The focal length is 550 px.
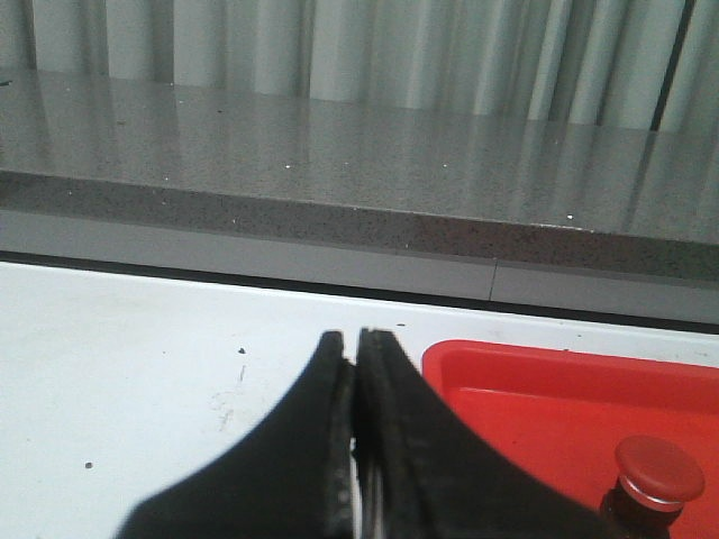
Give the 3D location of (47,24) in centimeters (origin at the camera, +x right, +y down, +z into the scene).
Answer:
(-61.7, -43.5, 109.6)

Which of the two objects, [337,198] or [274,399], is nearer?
[274,399]

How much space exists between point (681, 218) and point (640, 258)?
0.313ft

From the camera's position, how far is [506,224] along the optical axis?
0.516m

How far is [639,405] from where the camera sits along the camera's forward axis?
1.384 ft

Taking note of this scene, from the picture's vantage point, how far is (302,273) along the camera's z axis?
56.1 cm

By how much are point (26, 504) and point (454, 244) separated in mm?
382

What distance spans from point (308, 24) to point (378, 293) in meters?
0.755

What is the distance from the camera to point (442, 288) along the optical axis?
1.832 ft

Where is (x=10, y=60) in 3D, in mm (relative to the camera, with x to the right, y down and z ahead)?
(-712, -376, 1128)

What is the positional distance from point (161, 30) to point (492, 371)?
1015 millimetres

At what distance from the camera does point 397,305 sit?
1.798 ft

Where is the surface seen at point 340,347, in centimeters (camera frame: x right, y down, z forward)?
(-0.4, 2.1, 11.4)

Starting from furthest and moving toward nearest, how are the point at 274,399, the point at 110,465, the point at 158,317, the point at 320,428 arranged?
1. the point at 158,317
2. the point at 274,399
3. the point at 110,465
4. the point at 320,428

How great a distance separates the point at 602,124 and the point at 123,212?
992 mm

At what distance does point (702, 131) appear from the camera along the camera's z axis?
3.730 ft

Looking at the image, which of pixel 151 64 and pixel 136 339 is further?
pixel 151 64

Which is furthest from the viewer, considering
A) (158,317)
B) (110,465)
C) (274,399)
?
(158,317)

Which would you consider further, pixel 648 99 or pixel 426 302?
pixel 648 99

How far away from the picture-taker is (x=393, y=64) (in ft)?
3.741

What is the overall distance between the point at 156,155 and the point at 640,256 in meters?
0.517

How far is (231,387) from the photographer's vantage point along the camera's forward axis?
0.408 metres

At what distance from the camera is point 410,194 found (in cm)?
57.4
